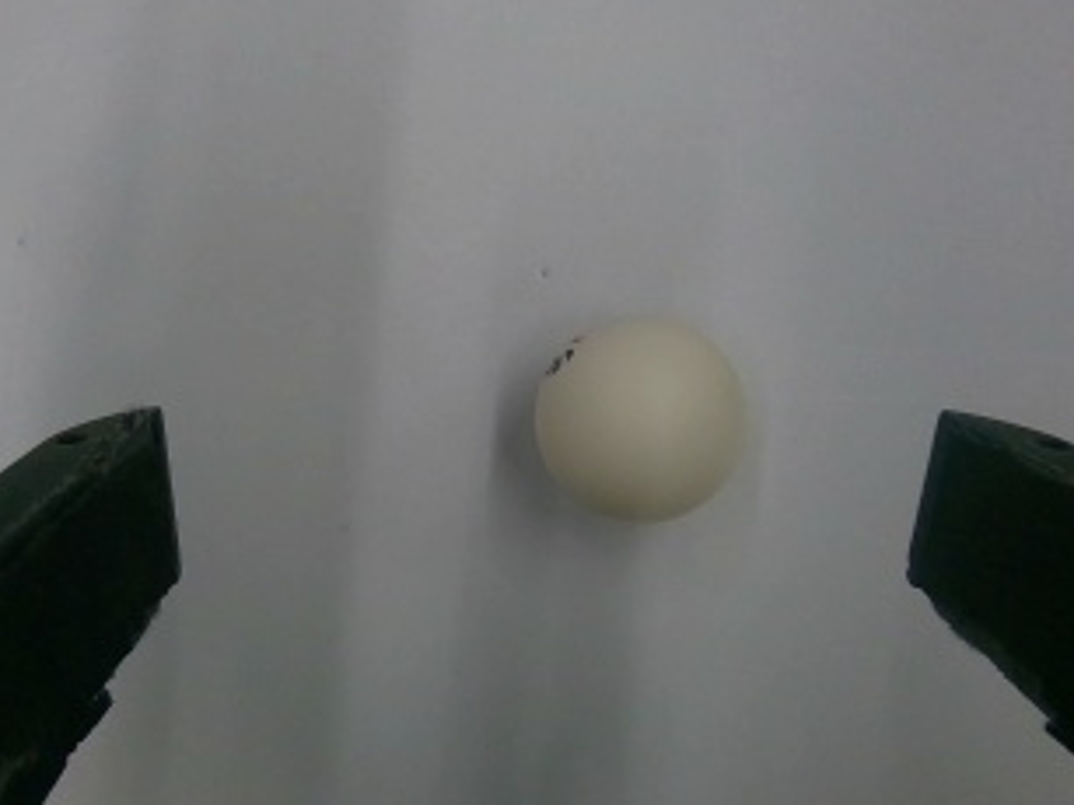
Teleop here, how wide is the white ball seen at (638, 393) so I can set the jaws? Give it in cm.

3.8cm.

